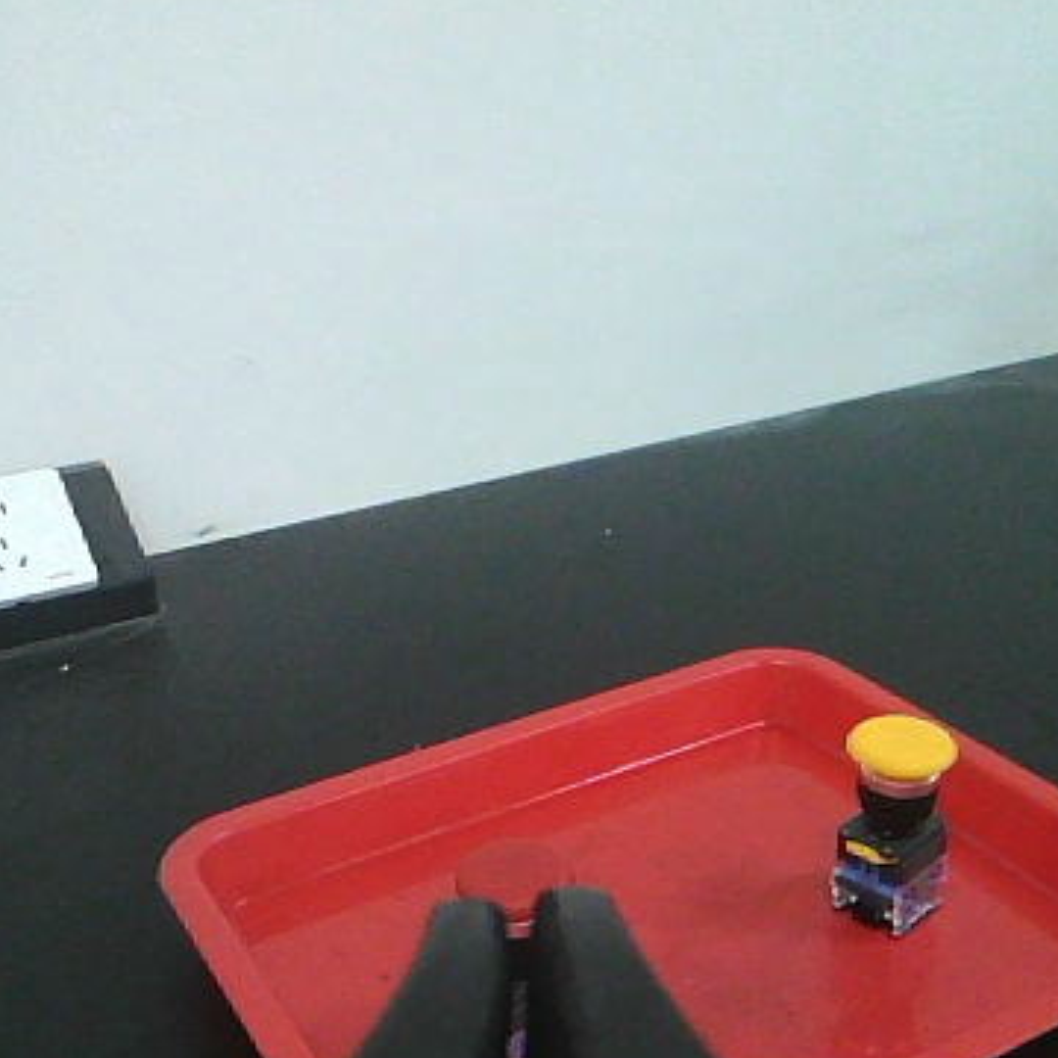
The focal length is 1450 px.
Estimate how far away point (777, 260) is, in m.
1.07
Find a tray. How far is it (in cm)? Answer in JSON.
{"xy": [686, 794], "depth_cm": 64.1}
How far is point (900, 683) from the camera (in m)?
0.73
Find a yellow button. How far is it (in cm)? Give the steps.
Position in the image: (894, 745)
Opposite edges: (847, 747), (956, 747)
Size in the image = 956 - 847 = 109 px
Real size ~ 3.9 cm
Distance = focal length * real size / size in the image = 1450 * 3.9 / 109 = 51.9 cm
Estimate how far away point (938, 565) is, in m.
0.86
